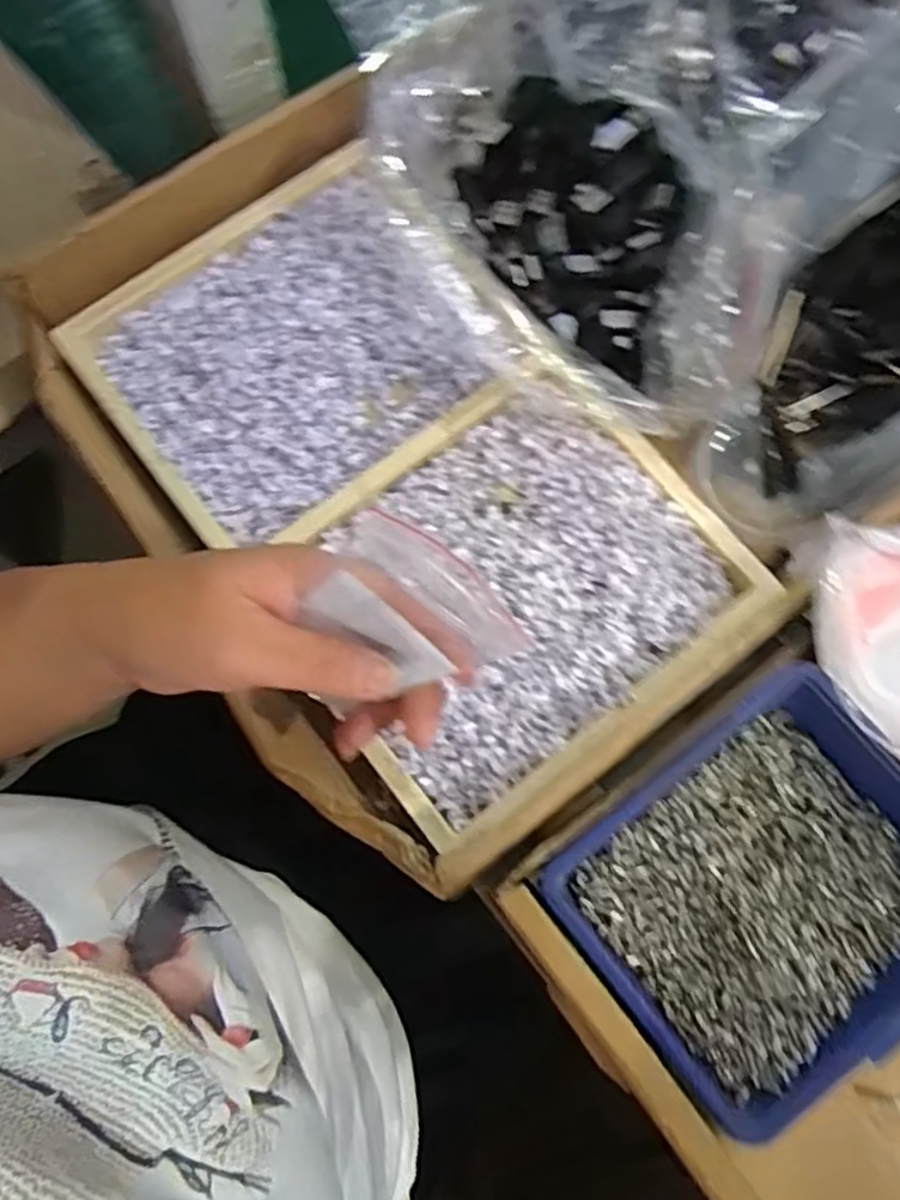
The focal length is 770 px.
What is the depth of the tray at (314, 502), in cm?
37.3
